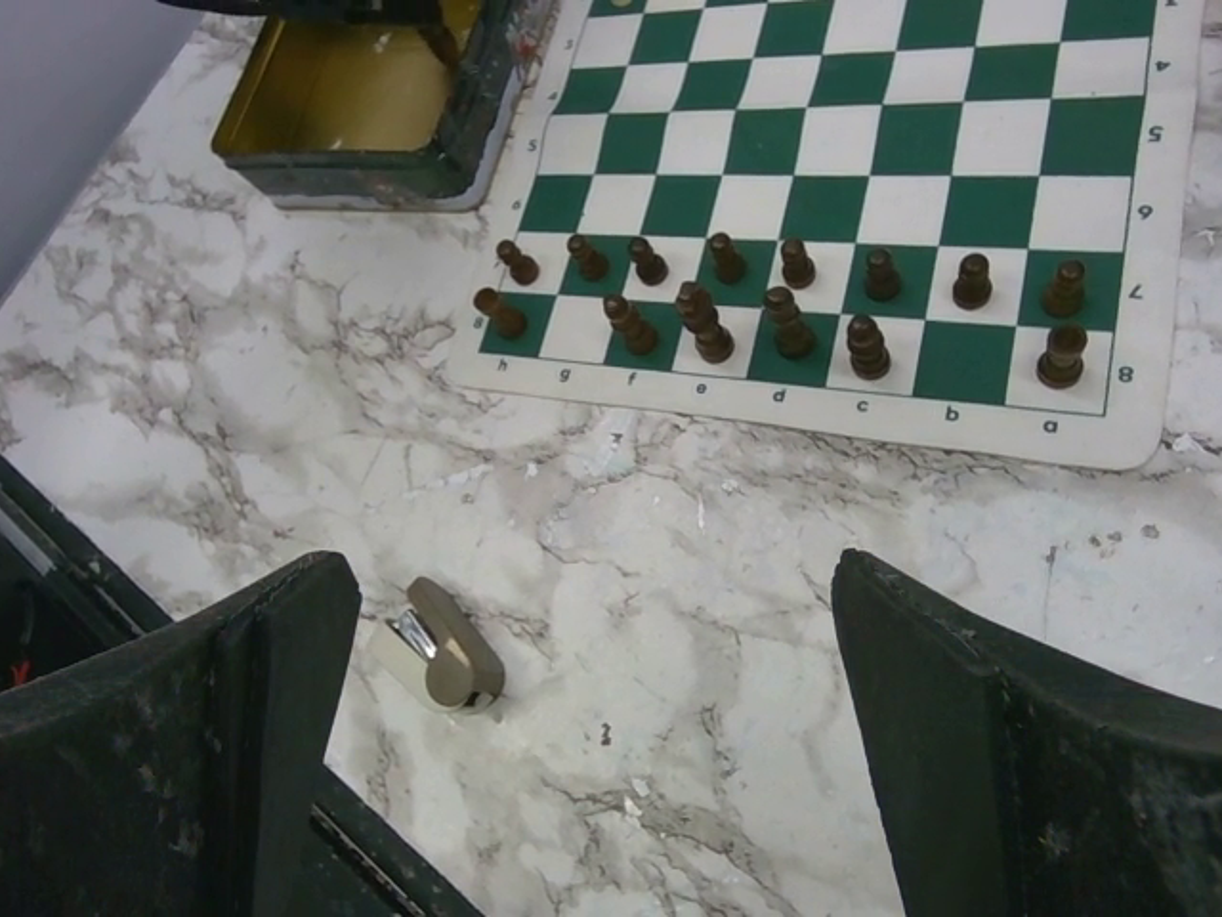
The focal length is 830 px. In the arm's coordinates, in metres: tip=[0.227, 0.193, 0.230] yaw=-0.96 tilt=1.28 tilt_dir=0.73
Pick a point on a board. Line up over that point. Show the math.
Board: at (927, 128)
Where the gripper would land: (792, 696)
Error right in the image ≈ 0.088 m
Error up in the image ≈ 0.256 m
Image right, in the arm's axes = (cos(yaw), sin(yaw)) = (cos(-0.96), sin(-0.96)) = (0.574, -0.819)
Image up, in the arm's axes = (-sin(yaw), cos(yaw)) = (0.819, 0.574)
Move = error right × image right + error up × image up = 0.088 × (0.574, -0.819) + 0.256 × (0.819, 0.574) = (0.260, 0.075) m
New position = tip + move = (0.227, 0.193) + (0.260, 0.075) = (0.487, 0.268) m
Length of the move = √(0.260² + 0.075²) = 0.271 m
Lined up before the move (within 0.02 m)? 0.271 ≥ 0.02, so no
